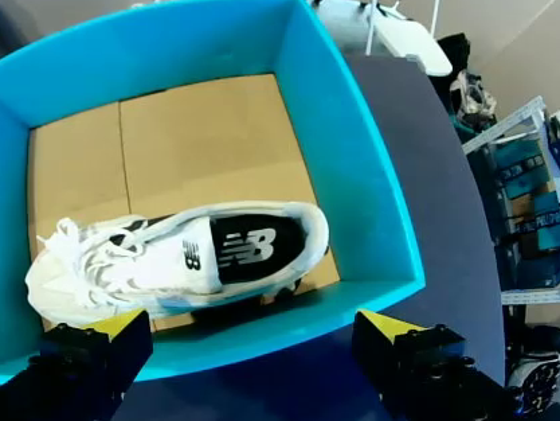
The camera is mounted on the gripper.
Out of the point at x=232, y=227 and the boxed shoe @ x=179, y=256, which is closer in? the boxed shoe @ x=179, y=256
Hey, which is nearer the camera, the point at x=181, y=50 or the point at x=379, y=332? the point at x=379, y=332
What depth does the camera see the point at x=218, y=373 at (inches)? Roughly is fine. 10 inches
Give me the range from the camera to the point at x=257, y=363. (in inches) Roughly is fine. 11 inches
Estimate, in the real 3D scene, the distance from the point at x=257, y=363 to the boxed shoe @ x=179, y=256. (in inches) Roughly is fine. 7 inches
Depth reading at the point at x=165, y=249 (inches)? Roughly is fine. 7 inches
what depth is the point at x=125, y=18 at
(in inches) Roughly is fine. 7 inches
